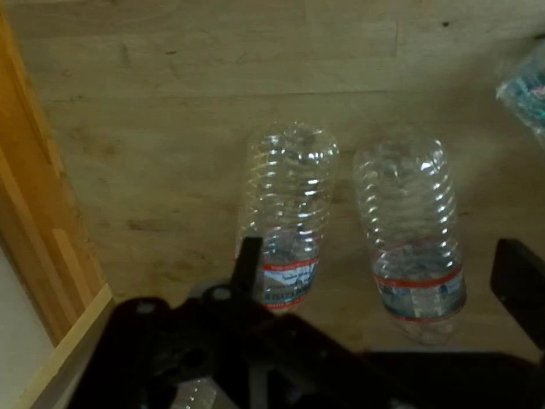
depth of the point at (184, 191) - 37.5 cm
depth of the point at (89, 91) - 34.3 cm
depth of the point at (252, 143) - 33.8 cm
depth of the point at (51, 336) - 203.5 cm
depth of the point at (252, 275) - 12.8 cm
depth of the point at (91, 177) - 38.5 cm
